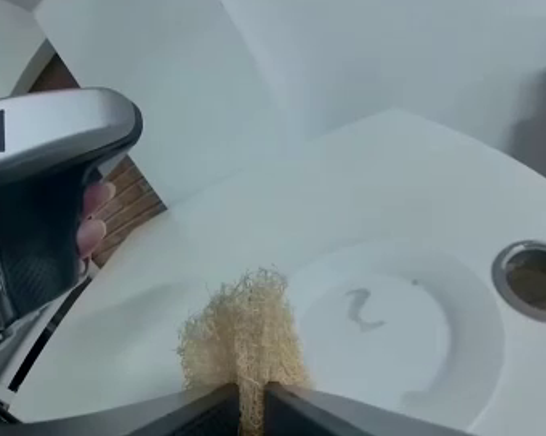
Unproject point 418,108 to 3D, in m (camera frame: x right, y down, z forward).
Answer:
(0.423, -0.332, 0.656)

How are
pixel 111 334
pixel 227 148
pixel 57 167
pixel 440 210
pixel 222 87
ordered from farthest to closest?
pixel 227 148 > pixel 222 87 > pixel 111 334 > pixel 440 210 > pixel 57 167

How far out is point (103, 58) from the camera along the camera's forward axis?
470mm

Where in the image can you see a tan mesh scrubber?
[240,332]

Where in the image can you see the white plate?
[453, 335]

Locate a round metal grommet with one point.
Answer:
(540,278)

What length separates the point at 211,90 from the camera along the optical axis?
51.8cm

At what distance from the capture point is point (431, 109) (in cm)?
65.4

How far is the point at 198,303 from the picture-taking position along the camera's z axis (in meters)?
0.251

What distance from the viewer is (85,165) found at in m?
0.092

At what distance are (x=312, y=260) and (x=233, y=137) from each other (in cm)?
43.3

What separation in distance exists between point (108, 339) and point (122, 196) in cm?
70.4

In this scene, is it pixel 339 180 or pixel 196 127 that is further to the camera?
pixel 196 127

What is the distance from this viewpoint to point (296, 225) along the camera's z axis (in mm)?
290

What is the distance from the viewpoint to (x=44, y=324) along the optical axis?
765 mm

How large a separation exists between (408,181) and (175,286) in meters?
0.316

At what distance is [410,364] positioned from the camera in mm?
115

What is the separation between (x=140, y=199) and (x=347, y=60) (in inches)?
31.83

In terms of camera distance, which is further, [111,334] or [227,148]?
[227,148]

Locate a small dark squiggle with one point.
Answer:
(355, 310)

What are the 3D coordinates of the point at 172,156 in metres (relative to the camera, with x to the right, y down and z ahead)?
(-0.252, -0.164, 0.595)
